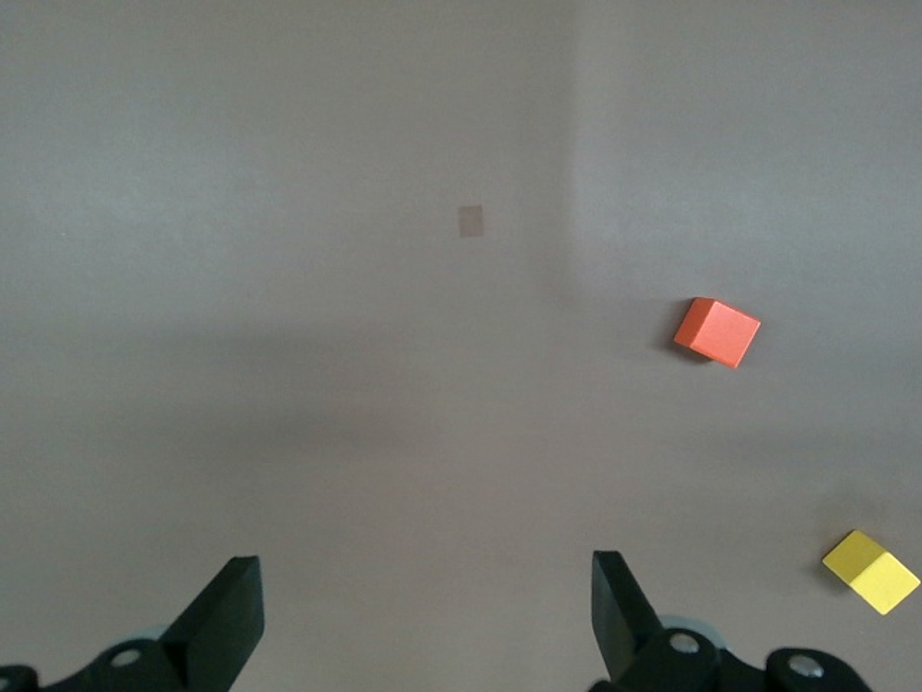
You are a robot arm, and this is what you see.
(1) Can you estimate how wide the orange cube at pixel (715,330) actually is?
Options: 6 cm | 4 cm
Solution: 6 cm
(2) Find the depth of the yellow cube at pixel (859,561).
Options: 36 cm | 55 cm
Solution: 55 cm
